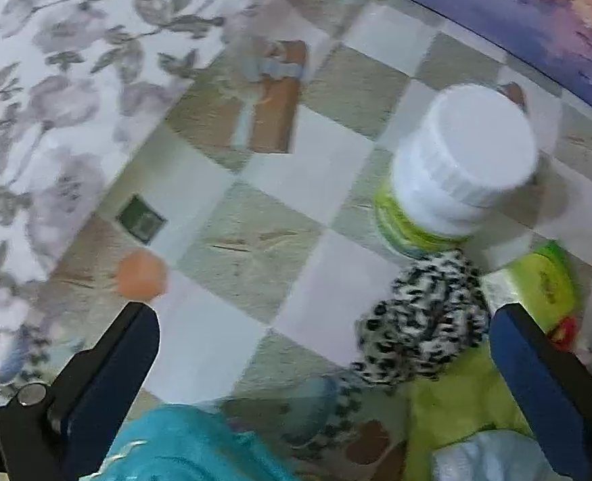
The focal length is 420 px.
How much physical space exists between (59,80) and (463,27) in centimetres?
33.7

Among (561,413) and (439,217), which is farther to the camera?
(439,217)

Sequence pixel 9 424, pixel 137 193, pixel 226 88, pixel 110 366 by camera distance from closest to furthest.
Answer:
pixel 9 424 → pixel 110 366 → pixel 137 193 → pixel 226 88

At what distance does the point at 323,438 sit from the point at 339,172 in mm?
158

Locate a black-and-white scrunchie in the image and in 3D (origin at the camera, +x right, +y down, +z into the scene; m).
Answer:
(425, 322), at (0.060, 0.039, 0.186)

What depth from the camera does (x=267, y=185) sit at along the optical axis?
0.248 meters

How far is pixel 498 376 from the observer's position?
21.1cm

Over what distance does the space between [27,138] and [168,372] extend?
0.631 ft

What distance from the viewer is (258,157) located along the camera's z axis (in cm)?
25.2

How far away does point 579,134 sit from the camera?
0.902 feet

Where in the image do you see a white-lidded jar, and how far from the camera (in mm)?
(451,166), 146 mm

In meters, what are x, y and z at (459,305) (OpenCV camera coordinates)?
(0.080, 0.034, 0.194)

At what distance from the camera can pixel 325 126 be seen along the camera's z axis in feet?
0.862

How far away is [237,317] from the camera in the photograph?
0.739 feet

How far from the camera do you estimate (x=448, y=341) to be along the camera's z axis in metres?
0.181

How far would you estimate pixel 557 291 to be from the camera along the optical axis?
0.676ft

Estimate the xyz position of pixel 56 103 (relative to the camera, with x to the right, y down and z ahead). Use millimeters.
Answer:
(-180, -96, 259)

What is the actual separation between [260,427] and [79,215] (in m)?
0.165

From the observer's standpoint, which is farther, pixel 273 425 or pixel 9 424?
pixel 273 425
